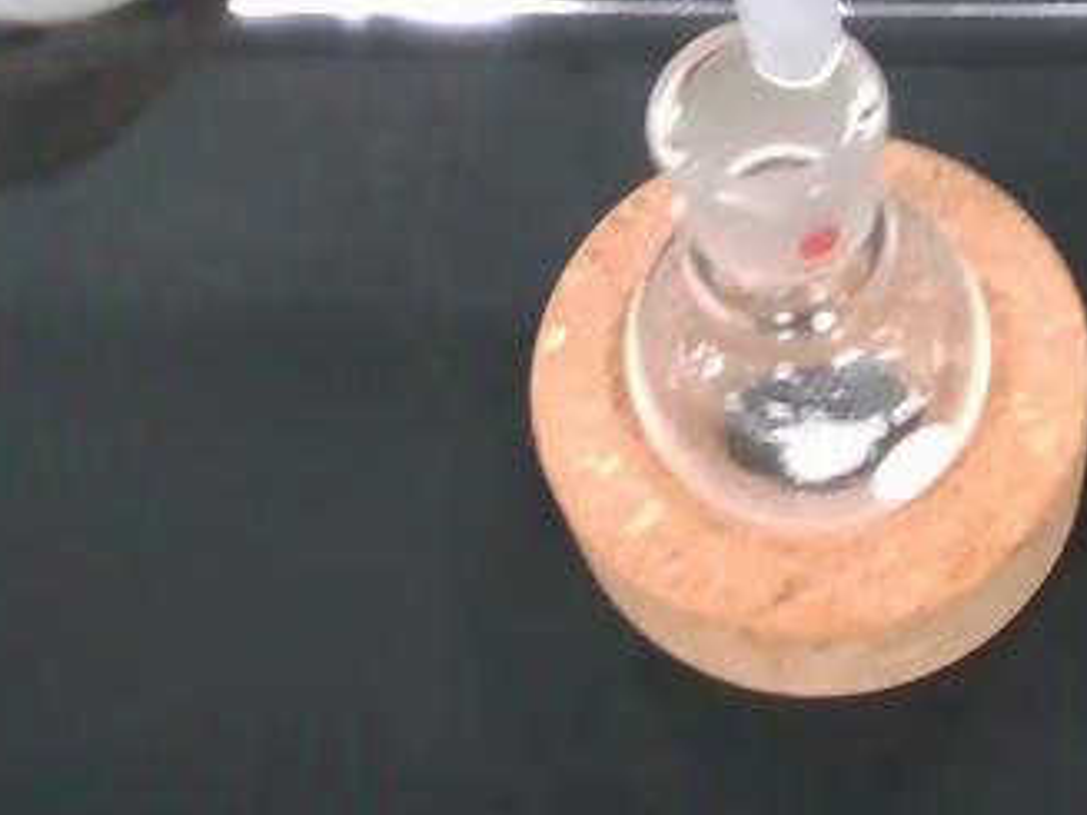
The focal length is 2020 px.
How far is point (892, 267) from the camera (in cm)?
26.0
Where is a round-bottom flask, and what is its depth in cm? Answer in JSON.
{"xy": [806, 330], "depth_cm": 25.6}
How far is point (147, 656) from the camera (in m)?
0.298
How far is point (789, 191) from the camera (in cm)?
22.7
